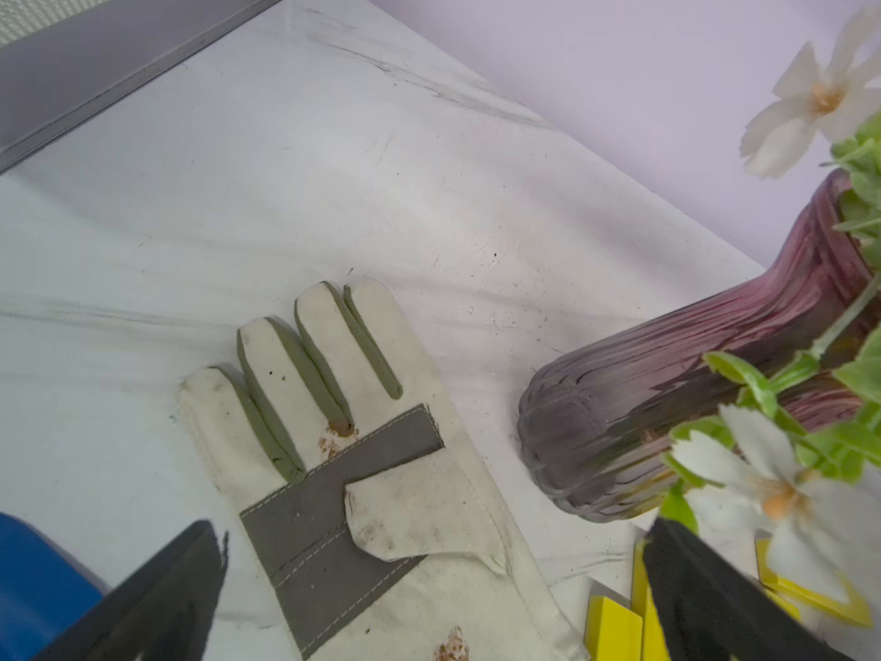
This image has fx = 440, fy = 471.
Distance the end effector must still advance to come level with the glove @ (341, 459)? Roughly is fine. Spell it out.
Thirteen centimetres

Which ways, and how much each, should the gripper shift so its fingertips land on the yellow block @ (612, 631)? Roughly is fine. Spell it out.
Ten centimetres to the right / twenty centimetres down / nine centimetres forward

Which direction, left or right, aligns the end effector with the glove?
Left

